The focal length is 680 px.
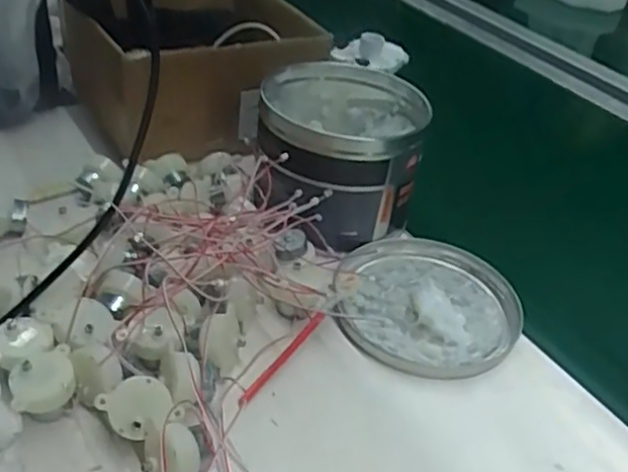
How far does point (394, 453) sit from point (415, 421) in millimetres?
27

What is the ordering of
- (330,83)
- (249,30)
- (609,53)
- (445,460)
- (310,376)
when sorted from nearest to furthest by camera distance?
(445,460) → (310,376) → (330,83) → (249,30) → (609,53)

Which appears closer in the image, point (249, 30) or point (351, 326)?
point (351, 326)

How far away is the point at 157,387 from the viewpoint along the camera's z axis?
351 millimetres

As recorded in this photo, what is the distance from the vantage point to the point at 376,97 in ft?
1.83

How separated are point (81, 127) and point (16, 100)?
0.209 ft

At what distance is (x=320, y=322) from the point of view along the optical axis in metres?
0.43

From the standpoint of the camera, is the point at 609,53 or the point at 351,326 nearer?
the point at 351,326

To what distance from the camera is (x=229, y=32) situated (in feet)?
2.09

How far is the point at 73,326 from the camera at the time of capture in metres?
0.38

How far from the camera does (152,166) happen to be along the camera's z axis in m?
0.52

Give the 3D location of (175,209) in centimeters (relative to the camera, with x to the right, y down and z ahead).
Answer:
(-9.3, -1.8, 45.2)

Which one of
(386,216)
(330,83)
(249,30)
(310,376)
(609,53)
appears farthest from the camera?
(609,53)

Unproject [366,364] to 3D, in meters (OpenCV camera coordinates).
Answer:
(0.033, 0.081, 0.426)

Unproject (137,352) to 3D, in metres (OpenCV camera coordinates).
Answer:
(-0.101, 0.067, 0.385)

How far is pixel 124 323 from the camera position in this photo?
393 millimetres

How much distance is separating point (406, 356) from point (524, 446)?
9.0 centimetres

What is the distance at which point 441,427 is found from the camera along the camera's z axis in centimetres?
39.2

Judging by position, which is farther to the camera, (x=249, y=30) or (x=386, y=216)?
(x=249, y=30)

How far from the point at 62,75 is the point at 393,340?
1.411 ft

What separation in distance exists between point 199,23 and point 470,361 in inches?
16.36

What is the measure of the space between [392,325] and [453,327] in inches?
1.61

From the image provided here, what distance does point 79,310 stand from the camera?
0.39 m
